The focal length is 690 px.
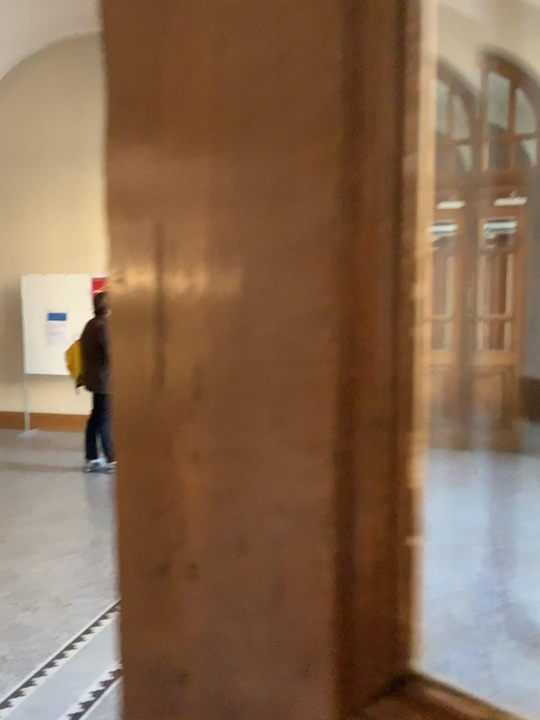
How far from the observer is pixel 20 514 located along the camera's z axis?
16.1 feet

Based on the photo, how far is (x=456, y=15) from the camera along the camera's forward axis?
5.23 ft

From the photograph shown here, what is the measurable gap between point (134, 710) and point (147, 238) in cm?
21

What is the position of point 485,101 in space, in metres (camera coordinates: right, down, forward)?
(0.52, -0.62, 1.68)

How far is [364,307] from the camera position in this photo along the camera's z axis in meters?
0.23

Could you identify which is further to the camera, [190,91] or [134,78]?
[134,78]

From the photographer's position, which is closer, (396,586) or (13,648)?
(396,586)

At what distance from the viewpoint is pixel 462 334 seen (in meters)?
1.71

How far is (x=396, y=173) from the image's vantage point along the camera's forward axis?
23cm

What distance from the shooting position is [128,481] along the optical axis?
0.32 m

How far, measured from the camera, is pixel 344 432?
9.3 inches

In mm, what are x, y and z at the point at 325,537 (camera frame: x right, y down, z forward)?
(19, 61, 237)

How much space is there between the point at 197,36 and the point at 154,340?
0.12m

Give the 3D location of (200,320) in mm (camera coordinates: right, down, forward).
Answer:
(-28, -16, 275)

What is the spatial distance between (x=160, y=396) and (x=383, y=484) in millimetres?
107

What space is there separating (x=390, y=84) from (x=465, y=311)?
60.9 inches

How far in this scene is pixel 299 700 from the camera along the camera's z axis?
248 millimetres

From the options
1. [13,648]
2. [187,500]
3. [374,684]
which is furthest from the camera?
[13,648]

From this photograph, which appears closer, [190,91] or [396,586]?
[396,586]

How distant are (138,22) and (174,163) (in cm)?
6

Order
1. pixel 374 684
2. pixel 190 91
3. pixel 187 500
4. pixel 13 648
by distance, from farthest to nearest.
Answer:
pixel 13 648, pixel 187 500, pixel 190 91, pixel 374 684

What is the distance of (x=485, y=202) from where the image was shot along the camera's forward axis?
1713 millimetres

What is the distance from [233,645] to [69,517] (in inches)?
191
